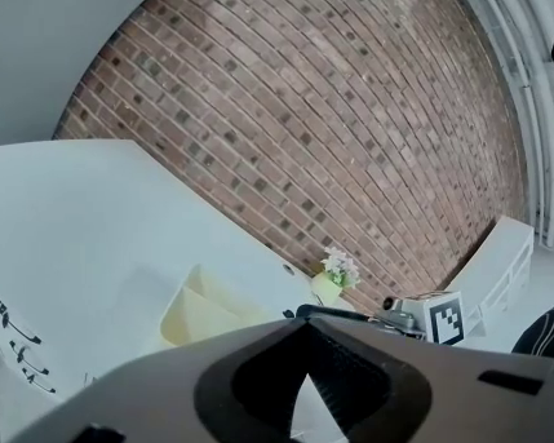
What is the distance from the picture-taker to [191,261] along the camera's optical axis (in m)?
0.409

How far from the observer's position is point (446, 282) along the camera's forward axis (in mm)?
1026

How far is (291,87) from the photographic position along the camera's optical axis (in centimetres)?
59.1

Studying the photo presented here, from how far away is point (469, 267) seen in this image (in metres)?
0.878

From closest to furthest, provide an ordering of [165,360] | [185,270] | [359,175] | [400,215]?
1. [165,360]
2. [185,270]
3. [359,175]
4. [400,215]

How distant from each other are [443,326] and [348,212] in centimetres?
66.3

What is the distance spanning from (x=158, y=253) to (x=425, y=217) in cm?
109.2

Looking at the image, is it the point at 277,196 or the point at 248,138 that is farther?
the point at 277,196

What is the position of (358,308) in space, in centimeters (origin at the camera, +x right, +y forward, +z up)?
(44.5, 97.8, -49.4)

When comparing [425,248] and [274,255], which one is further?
[425,248]

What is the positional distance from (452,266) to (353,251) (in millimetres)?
860

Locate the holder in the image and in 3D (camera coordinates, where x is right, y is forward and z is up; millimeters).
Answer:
(203,311), at (-81, 197, -96)

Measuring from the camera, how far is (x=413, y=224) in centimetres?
82.7

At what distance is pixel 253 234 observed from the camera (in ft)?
2.494

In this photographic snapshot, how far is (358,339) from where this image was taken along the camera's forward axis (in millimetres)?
75

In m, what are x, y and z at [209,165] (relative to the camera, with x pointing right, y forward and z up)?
(-0.235, 0.660, 0.190)

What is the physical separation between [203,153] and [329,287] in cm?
67.0

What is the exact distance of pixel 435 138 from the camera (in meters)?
0.682
